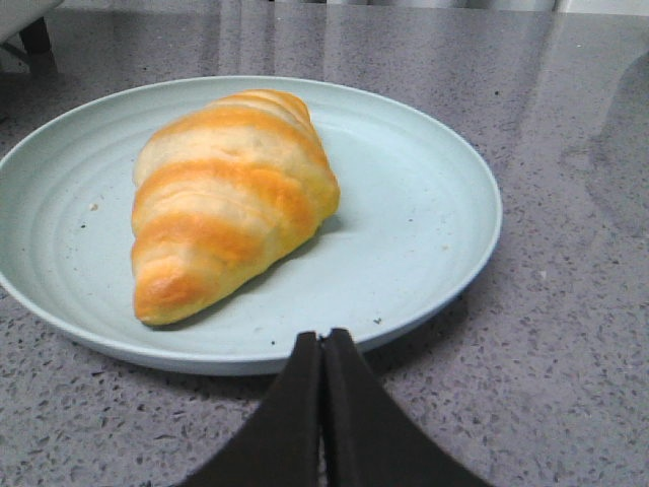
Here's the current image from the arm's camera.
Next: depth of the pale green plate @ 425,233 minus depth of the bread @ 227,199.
That's about 4.2 cm.

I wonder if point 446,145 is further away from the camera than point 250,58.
No

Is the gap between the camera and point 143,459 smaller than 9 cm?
No

